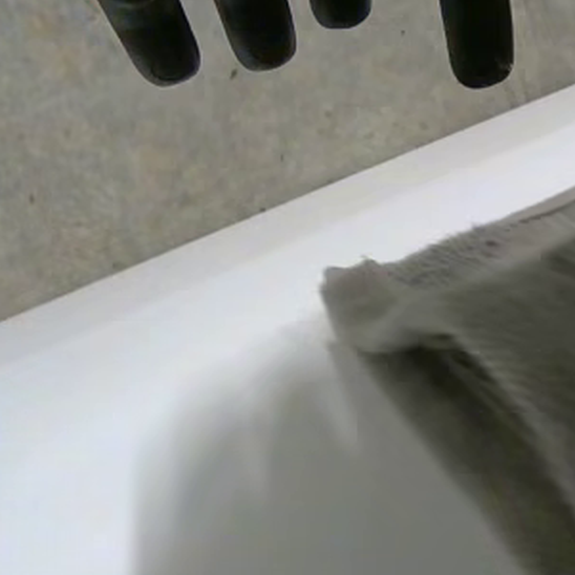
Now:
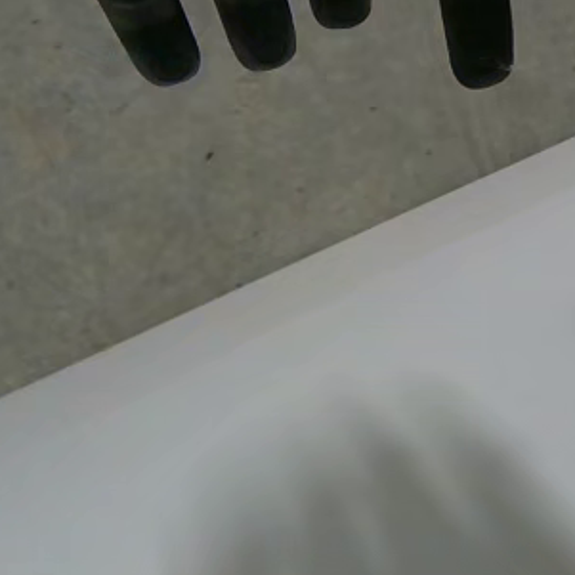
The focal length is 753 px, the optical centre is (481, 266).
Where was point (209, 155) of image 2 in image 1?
[234, 73]
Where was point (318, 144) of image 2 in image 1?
[346, 66]
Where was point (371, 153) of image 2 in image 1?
[400, 78]
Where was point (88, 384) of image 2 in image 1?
[109, 299]
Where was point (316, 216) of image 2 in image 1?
[342, 142]
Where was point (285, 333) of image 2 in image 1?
[312, 248]
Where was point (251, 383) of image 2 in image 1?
[277, 291]
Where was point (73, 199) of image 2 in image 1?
[95, 112]
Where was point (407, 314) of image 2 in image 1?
[440, 227]
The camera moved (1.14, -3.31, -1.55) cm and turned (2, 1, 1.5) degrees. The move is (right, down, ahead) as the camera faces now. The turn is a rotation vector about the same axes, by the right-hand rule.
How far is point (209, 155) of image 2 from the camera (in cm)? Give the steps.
In image 1: (234, 73)
Lens distortion: small
Without the rotation = (234, 73) rotated by (-2, -1, -1.5) degrees = (217, 106)
Parallax in y = 106 - 155 = -49 px
Pixels from centre = 106 - 266 = -160 px
Depth = (focal length * move down - pixels from centre * move ahead) / parallax = (753 * (-3.31) - (-160) * (-1.55)) / (-49) = (-2492.43 - 248) / (-49) = -2740.43 / (-49) = 55.9 cm
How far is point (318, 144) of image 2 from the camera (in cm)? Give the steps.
In image 1: (346, 66)
Lens distortion: small
Without the rotation = (346, 66) rotated by (-2, -1, -1.5) degrees = (329, 97)
Parallax in y = 97 - 144 = -47 px
Pixels from centre = 97 - 266 = -169 px
Depth = (focal length * move down - pixels from centre * move ahead) / parallax = (753 * (-3.31) - (-169) * (-1.55)) / (-47) = (-2492.43 - 261.95) / (-47) = -2754.38 / (-47) = 58.6 cm
